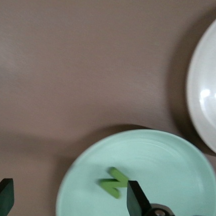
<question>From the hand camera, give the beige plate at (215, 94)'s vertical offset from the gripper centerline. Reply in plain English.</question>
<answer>About 3.2 inches up.</answer>
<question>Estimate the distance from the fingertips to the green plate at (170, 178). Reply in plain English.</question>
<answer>6.0 inches.</answer>
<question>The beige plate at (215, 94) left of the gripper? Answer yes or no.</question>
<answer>no</answer>
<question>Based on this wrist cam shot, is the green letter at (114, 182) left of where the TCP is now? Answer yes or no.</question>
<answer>no</answer>
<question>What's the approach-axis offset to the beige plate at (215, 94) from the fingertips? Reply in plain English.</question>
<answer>Around 3.2 inches forward.</answer>
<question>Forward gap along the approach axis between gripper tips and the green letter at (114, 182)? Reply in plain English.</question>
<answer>Around 2.7 inches to go.</answer>
